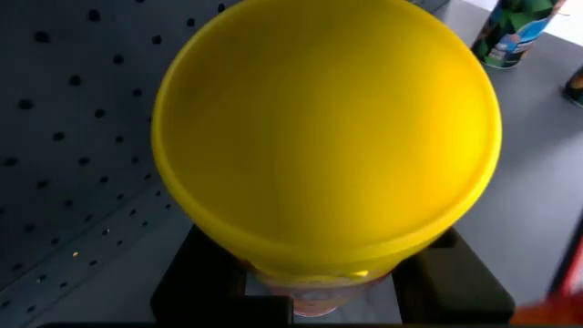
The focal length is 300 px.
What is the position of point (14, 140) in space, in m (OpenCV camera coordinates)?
(-0.159, -0.017, 0.166)

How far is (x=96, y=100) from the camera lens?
7.12 inches

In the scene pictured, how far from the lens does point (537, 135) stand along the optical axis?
1.124 ft

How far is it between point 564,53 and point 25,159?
2.073 feet

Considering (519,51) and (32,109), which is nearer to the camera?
(32,109)

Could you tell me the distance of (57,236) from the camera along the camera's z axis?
0.221 meters

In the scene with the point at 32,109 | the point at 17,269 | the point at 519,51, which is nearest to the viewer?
the point at 32,109

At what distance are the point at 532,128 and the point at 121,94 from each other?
426mm

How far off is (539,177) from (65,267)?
45.7 cm

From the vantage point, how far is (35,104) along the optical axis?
161 millimetres

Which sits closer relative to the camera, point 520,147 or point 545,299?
point 545,299

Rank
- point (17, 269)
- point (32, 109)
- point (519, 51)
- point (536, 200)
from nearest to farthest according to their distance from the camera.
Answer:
point (32, 109), point (17, 269), point (536, 200), point (519, 51)

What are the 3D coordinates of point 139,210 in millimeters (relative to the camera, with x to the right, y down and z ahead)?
(-139, 36, 265)

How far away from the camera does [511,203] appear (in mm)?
291

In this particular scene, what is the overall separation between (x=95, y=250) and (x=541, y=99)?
0.528 meters

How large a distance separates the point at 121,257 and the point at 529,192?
1.324 ft

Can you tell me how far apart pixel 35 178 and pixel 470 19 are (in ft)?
1.926

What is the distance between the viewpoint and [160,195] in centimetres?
27.3

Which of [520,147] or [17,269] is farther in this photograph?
[520,147]

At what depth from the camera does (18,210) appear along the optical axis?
19.0 cm

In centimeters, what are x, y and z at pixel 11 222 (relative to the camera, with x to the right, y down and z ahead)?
(-18.6, 3.5, 19.2)

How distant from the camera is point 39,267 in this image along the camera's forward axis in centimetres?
22.6

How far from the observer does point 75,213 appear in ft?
0.721
